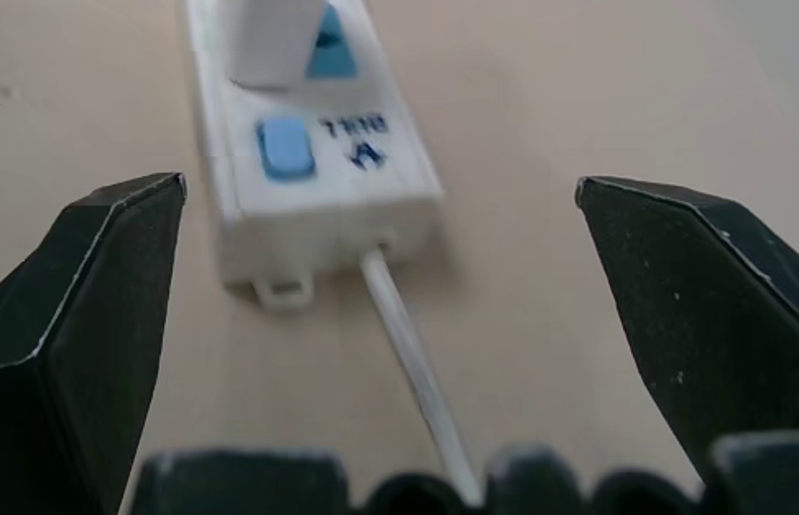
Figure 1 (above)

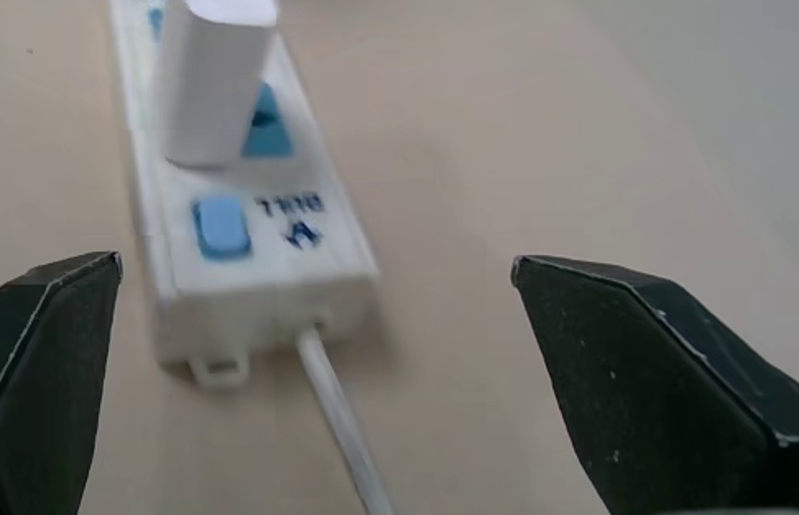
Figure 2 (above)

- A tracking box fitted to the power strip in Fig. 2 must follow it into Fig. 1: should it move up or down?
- Up.
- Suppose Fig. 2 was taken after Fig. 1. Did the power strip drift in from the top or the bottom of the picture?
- The top.
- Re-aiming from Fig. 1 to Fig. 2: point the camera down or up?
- Up.
